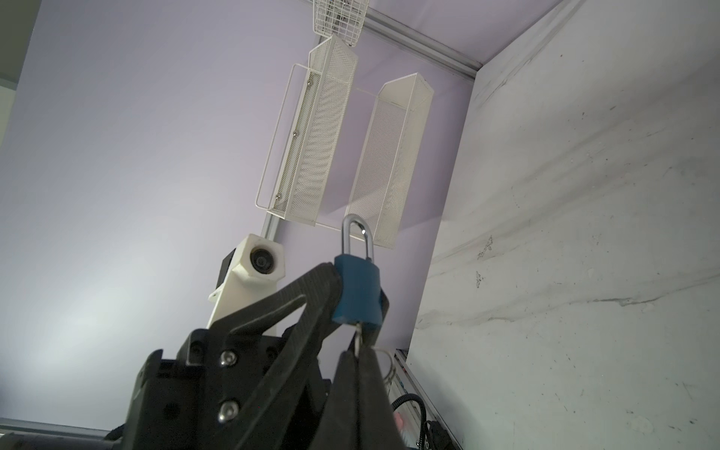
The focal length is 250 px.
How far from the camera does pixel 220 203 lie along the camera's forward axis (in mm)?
563

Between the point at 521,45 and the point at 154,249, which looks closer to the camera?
the point at 521,45

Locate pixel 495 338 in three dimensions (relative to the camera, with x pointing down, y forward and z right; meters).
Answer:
(0.171, 0.382, 0.212)

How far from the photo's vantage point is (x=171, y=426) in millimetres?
104

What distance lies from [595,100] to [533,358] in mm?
324

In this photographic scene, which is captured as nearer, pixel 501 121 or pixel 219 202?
pixel 501 121

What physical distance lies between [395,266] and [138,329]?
58.5 cm

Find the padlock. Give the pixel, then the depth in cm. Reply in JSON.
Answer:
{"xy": [356, 290], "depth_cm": 10.4}

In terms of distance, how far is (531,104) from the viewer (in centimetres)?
43.6

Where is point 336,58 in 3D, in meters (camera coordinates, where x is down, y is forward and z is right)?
(-0.273, 0.463, -0.034)

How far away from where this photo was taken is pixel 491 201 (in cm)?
46.9

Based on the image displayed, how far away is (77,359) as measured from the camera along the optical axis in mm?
519

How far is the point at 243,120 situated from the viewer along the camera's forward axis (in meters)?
0.57

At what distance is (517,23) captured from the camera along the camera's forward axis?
1.725 feet

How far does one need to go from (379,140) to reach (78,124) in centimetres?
63.0

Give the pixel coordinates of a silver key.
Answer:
(357, 336)

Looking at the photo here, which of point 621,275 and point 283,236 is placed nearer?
point 621,275

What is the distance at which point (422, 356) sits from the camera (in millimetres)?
552

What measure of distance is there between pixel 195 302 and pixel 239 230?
0.573 ft
